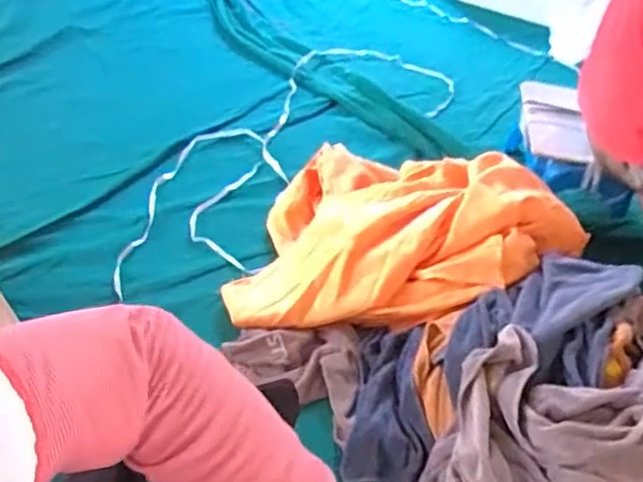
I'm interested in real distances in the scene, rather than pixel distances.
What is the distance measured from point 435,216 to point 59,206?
2.298 feet

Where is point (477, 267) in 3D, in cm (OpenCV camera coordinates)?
(23.9, 4.1, 101.6)

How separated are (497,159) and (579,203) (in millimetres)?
278

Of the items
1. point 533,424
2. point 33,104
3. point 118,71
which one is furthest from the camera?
point 118,71

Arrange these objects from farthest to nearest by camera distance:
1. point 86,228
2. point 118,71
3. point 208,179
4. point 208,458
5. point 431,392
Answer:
point 118,71, point 208,179, point 86,228, point 431,392, point 208,458

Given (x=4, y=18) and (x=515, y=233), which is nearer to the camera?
(x=515, y=233)

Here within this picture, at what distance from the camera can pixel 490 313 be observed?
37.06 inches

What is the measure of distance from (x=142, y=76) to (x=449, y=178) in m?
0.88

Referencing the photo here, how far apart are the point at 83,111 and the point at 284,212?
610 millimetres

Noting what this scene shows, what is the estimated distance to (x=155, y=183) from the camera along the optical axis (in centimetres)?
129.2

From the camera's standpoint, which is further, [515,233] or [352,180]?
[352,180]

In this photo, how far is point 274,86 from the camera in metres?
1.63

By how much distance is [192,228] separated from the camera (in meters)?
1.23

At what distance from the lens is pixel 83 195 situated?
1.27 m

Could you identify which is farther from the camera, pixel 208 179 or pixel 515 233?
pixel 208 179

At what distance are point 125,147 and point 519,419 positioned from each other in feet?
3.26

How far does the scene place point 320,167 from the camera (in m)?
1.28

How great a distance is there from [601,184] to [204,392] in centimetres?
113.4

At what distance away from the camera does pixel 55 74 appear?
1.60 metres

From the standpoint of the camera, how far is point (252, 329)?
103.5 cm

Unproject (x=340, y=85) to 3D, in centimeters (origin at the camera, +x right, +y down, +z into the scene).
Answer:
(4.8, -38.7, 164.6)

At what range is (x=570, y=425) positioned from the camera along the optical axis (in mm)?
751

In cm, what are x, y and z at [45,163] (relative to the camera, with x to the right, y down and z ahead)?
(-56.5, -15.8, 134.7)
